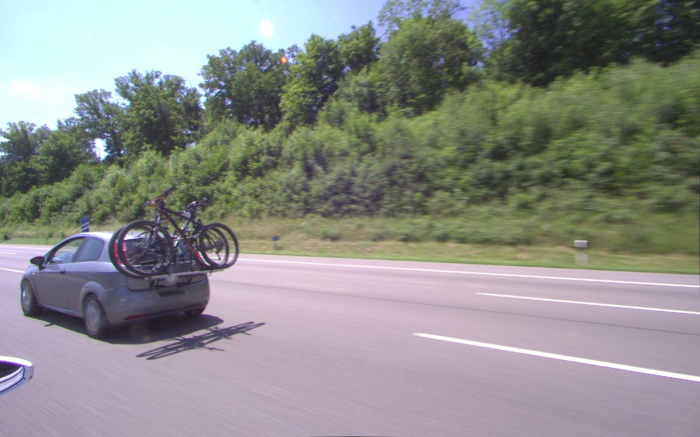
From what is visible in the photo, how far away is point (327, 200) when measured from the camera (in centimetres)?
2624

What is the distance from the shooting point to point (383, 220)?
22.3m

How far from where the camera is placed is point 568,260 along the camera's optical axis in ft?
45.0

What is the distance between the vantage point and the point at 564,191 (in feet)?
61.6

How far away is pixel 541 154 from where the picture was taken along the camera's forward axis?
19.7 meters

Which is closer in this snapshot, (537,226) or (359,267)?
(359,267)

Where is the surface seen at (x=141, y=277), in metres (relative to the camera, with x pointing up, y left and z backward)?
(-0.61, 2.56, -4.39)

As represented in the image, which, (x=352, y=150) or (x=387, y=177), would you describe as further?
(x=352, y=150)

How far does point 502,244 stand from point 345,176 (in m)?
12.4

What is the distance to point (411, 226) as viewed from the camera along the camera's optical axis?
808 inches

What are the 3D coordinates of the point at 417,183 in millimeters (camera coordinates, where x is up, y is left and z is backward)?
(2530, -4227, -22660)

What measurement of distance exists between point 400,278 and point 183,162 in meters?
36.0

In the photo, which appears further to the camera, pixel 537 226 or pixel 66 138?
pixel 66 138

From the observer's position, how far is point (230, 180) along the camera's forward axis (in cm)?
3552

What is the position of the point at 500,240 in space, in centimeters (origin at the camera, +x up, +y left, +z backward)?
(-71, -736, -1759)

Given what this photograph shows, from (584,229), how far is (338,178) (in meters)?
15.6

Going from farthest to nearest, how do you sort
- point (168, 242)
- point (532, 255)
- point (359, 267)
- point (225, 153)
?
1. point (225, 153)
2. point (532, 255)
3. point (359, 267)
4. point (168, 242)

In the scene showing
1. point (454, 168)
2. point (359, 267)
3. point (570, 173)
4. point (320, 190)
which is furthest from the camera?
point (320, 190)

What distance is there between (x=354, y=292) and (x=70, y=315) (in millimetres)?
5379

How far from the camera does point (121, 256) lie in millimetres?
4974

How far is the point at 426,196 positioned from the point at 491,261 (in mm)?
7579

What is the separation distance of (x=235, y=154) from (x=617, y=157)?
31.8 m

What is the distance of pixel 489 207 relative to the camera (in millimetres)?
19857
